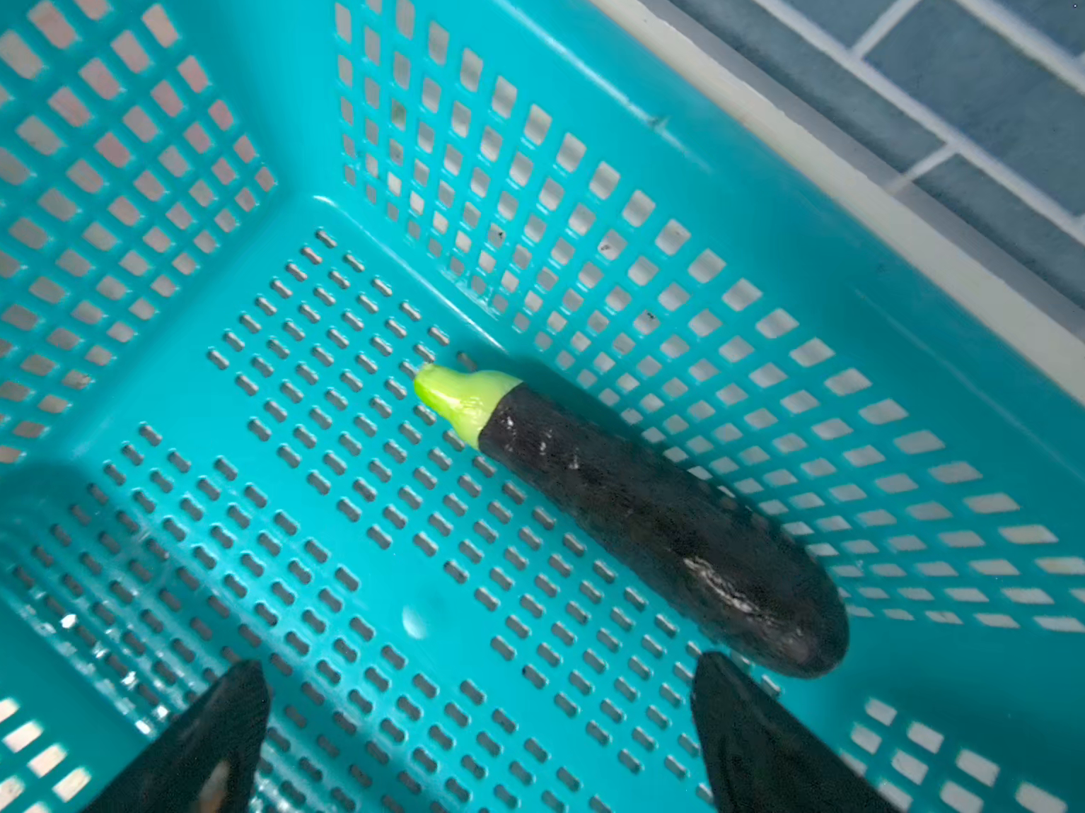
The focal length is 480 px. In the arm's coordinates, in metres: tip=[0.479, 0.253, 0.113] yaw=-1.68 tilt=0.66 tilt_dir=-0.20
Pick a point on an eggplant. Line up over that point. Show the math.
Eggplant: at (721, 563)
Going straight down, the gripper lands at: (450, 597)
Error right in the image ≈ 0.087 m
Error up in the image ≈ 0.015 m
Image right, in the arm's axes = (cos(yaw), sin(yaw)) = (cos(-1.68), sin(-1.68)) = (-0.109, -0.994)
Image up, in the arm's axes = (-sin(yaw), cos(yaw)) = (0.994, -0.109)
Move = error right × image right + error up × image up = 0.087 × (-0.109, -0.994) + 0.015 × (0.994, -0.109) = (0.005, -0.088) m
Goal = tip + move = (0.479, 0.253) + (0.005, -0.088) = (0.484, 0.165) m
Distance to move = √(0.005² + (-0.088)²) = 0.088 m
Lined up already (within 0.02 m)? 0.088 ≥ 0.02, so no
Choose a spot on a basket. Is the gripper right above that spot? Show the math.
Basket: at (155, 204)
Going straight down, the gripper lands at: (450, 597)
Error right in the image ≈ -0.099 m
Error up in the image ≈ 0.124 m
Image right, in the arm's axes = (cos(yaw), sin(yaw)) = (cos(-1.68), sin(-1.68)) = (-0.109, -0.994)
Image up, in the arm's axes = (-sin(yaw), cos(yaw)) = (0.994, -0.109)
Move = error right × image right + error up × image up = -0.099 × (-0.109, -0.994) + 0.124 × (0.994, -0.109) = (0.134, 0.085) m
Goal = tip + move = (0.479, 0.253) + (0.134, 0.085) = (0.613, 0.338) m
Distance to move = √(0.134² + 0.085²) = 0.159 m
Lined up (within 0.02 m)? 0.159 ≥ 0.02, so no
